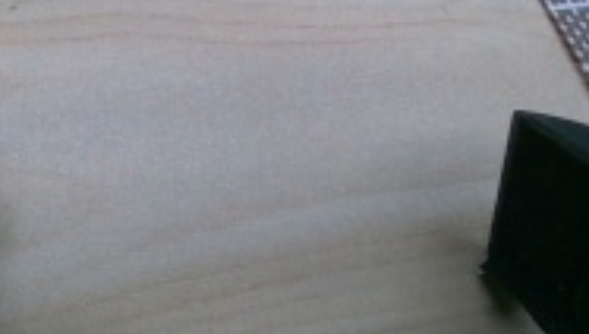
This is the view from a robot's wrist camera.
From where the picture was taken, the spot at pixel (376, 162) is about 4.4 inches away.
The distance between the lens and the spot at pixel (159, 297) is 3.8 inches.
In camera coordinates, the spot at pixel (193, 92) has a depth of 4.4 inches.
Looking through the camera, the spot at pixel (67, 269) is about 3.8 inches away.
The photo places the spot at pixel (411, 99) at a depth of 4.7 inches.
The spot at pixel (587, 193) sits 3.2 inches from the camera.
